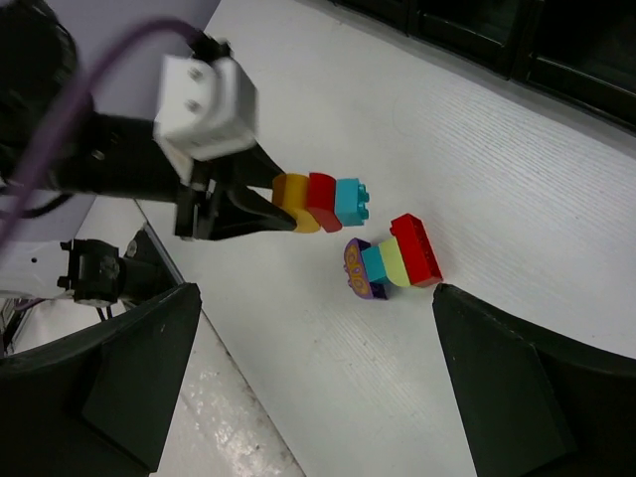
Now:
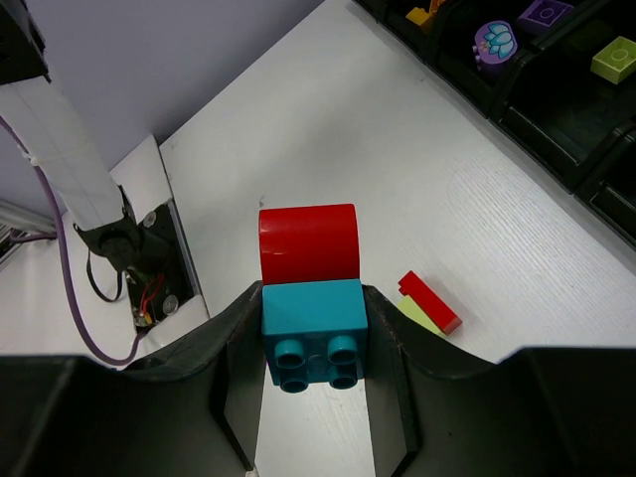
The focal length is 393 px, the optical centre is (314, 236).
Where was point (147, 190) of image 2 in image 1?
[122, 222]
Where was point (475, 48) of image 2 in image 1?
out of view
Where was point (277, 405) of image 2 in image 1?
[292, 384]
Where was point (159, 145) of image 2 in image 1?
hidden
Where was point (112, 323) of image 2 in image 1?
hidden
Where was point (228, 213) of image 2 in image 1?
hidden
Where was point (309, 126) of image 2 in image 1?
hidden
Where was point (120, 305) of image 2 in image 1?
hidden
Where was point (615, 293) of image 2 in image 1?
[581, 164]
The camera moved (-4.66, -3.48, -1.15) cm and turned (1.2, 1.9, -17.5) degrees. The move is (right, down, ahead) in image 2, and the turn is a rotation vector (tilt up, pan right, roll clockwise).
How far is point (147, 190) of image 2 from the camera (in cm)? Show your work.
Same point in image 1: (122, 222)
Lens distortion: small
Corrected for the turn = (122, 222) rotated by (-1.2, -1.9, 17.5) degrees = (118, 170)
Parallax in x = 118 - 147 = -29 px
Pixels from centre = 118 - 314 = -196 px
Depth = (focal length × move right - pixels from centre × move ahead) / parallax = (393 × (-4.66) - (-196) × (-1.15)) / (-29) = (-1831.38 - 225.4) / (-29) = -2056.78 / (-29) = 70.9 cm
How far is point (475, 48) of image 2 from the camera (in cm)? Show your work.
Same point in image 1: out of view, so can't triangulate
Depth by eye ≈ 45.2 cm
